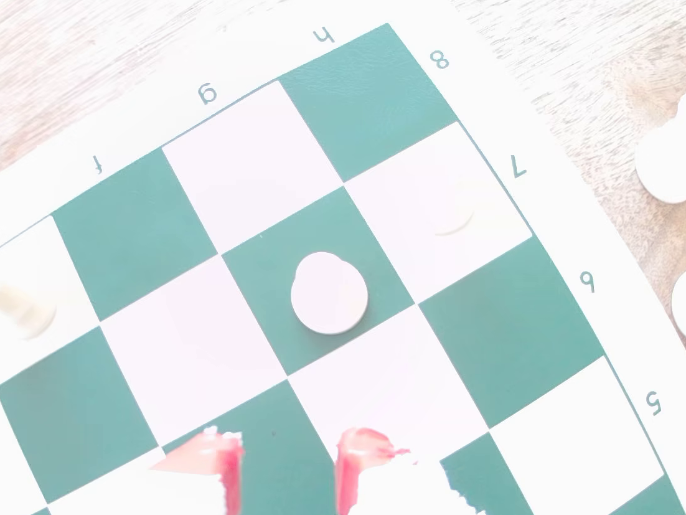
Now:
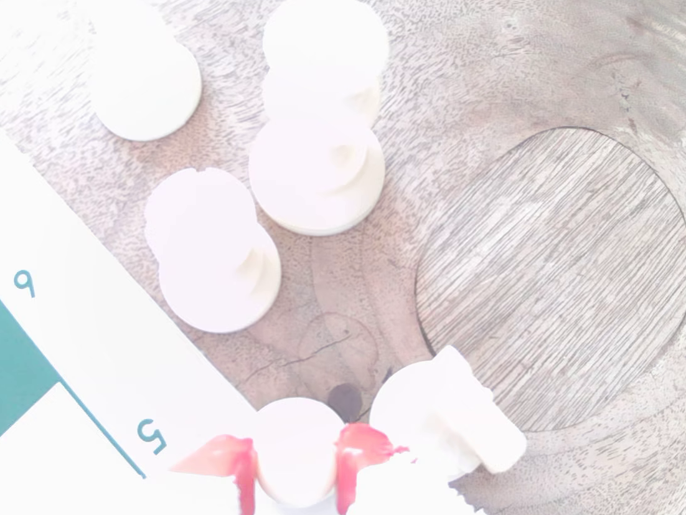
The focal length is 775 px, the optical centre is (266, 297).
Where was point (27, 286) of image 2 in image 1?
[589, 284]
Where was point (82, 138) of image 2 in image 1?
[626, 187]
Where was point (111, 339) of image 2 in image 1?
[639, 333]
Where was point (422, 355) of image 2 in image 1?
out of view
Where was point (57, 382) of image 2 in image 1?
[602, 356]
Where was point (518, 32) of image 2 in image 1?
out of view
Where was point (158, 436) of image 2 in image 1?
[657, 403]
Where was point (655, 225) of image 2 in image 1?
out of view
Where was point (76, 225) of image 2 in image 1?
[624, 249]
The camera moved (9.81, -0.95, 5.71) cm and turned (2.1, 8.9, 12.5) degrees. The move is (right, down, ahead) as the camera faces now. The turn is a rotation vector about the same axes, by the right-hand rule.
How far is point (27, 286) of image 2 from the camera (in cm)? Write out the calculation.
Match in image 1: (589, 284)
Lens distortion: too large to triangulate
Estimated depth ≈ 14.0 cm
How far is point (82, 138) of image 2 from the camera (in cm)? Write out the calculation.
Match in image 1: (626, 187)
Lens distortion: too large to triangulate
Estimated depth ≈ 14.7 cm
